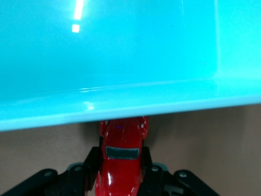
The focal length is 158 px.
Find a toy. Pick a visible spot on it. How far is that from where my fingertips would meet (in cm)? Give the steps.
Where the fingertips would meet: at (121, 156), depth ≈ 16.4 cm
Toy: at (122, 163), depth ≈ 13.5 cm
Forward = object depth − fingertip depth = 13.5 − 16.4 = -2.9 cm
Right of the fingertips ≈ 0.3 cm
Down from the fingertips ≈ -0.4 cm
Distance = √(forward² + right² + down²) = √((-2.9)² + 0.3² + (-0.4)²) = 2.9 cm
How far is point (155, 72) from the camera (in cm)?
17.7
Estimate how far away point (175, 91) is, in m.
0.145
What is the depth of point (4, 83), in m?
0.163
